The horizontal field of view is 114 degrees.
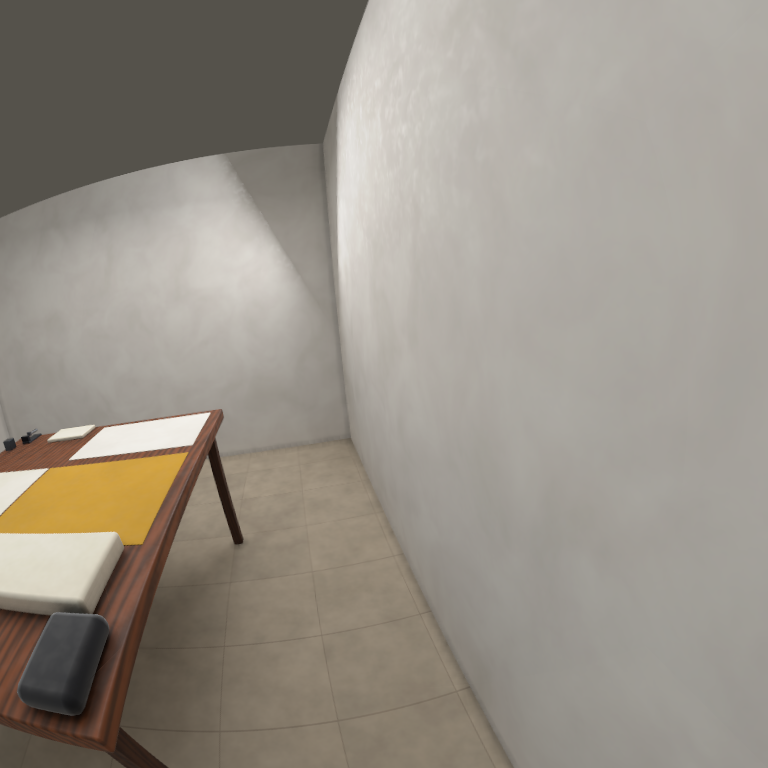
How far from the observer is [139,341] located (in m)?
2.594

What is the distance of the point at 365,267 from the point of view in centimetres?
167.9

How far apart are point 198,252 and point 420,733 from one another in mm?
3069

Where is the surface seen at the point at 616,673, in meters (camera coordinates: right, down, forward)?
(0.337, 0.419, 0.378)

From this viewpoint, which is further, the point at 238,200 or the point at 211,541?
the point at 238,200

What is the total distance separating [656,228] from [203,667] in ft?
5.704

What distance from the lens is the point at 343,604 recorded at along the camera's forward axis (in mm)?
1444

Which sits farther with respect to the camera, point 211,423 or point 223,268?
point 223,268

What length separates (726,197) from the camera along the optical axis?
0.686 ft

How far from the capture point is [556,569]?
54.5cm

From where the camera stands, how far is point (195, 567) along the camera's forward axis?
166.0cm

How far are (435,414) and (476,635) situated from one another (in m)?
0.654

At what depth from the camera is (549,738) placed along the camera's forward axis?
0.526 m

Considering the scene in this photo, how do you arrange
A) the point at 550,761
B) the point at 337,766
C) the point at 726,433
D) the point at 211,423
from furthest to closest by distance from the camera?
the point at 211,423 > the point at 337,766 > the point at 550,761 > the point at 726,433

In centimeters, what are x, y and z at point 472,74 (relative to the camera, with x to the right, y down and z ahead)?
(16.1, -56.2, 53.4)

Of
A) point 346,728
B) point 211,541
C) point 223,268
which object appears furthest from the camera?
point 223,268

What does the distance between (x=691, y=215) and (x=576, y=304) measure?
8.07 inches

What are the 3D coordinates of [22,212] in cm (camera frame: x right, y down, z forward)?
(-305.2, -144.8, 201.7)

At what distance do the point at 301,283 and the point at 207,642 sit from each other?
2.413 meters

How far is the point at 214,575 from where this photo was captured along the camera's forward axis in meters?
1.612

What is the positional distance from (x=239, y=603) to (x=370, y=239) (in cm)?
166.4

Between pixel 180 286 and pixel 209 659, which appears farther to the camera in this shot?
pixel 180 286

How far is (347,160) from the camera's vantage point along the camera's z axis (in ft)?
5.714
